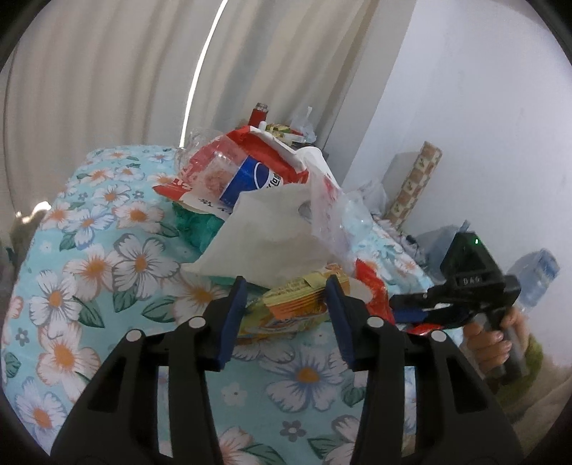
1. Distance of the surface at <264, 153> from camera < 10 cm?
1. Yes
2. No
2
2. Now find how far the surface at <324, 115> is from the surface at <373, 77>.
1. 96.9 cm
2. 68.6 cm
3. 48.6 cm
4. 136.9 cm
3
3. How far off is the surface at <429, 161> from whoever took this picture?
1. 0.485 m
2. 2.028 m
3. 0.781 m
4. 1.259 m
4
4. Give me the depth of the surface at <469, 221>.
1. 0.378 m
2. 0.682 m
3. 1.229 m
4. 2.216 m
3
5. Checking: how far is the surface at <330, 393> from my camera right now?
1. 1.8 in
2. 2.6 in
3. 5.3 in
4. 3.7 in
3
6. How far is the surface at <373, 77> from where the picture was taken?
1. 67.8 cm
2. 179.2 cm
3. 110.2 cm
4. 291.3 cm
3
